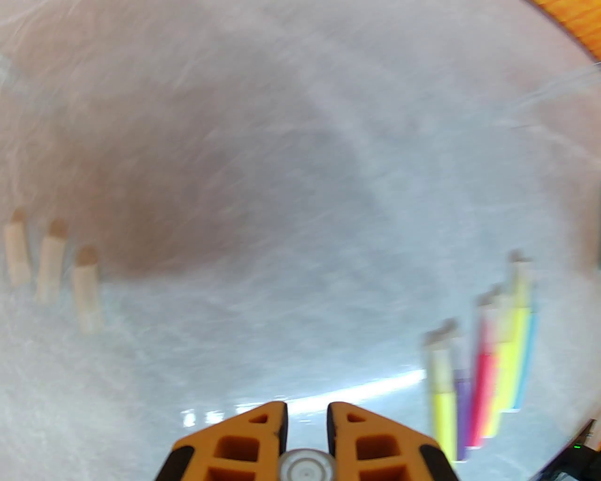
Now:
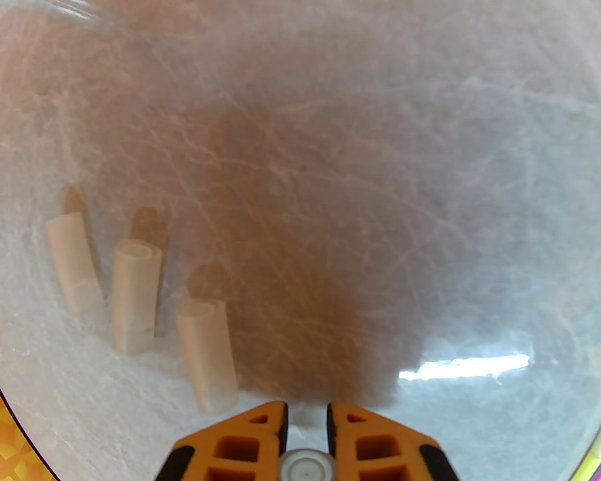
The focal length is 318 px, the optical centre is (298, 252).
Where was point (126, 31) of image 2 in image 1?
[52, 116]
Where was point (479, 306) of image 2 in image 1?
[229, 255]
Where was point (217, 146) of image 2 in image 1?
[93, 184]
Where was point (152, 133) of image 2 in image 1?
[63, 178]
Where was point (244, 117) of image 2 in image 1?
[105, 168]
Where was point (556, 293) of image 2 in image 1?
[289, 244]
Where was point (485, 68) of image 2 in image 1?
[223, 125]
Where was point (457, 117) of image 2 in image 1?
[204, 155]
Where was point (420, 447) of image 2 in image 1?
on the gripper
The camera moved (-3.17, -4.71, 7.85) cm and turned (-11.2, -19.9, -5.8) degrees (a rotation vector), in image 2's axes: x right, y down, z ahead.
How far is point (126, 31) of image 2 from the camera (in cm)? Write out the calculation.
Same point in image 1: (52, 116)
Lens distortion: too large to triangulate
Depth ≈ 7.5 cm
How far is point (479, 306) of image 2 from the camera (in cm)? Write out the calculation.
Same point in image 1: (229, 255)
Lens distortion: too large to triangulate
Depth ≈ 8.2 cm
